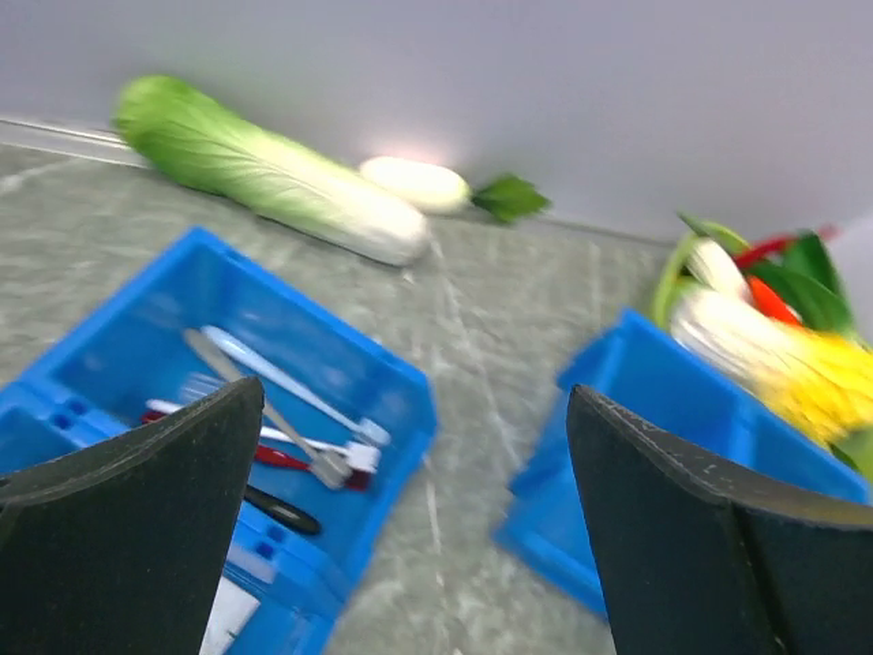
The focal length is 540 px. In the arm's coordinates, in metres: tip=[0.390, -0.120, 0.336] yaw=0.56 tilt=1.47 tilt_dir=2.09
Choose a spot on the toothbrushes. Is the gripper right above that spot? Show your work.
Toothbrushes: at (328, 468)
Going straight down, the gripper lands at: (291, 540)
Error right in the picture ≈ 0.030 m
Error up in the picture ≈ 0.073 m
Picture right, in the arm's axes = (cos(yaw), sin(yaw)) = (cos(0.56), sin(0.56)) = (0.847, 0.531)
Picture up, in the arm's axes = (-sin(yaw), cos(yaw)) = (-0.531, 0.847)
Move = error right · picture right + error up · picture up = 0.030 · (0.847, 0.531) + 0.073 · (-0.531, 0.847) = (-0.013, 0.078) m
Goal = tip + move = (0.390, -0.120) + (-0.013, 0.078) = (0.377, -0.042) m
Length of the move = √((-0.013)² + 0.078²) = 0.079 m
Lined up (within 0.02 m)? 0.079 ≥ 0.02, so no
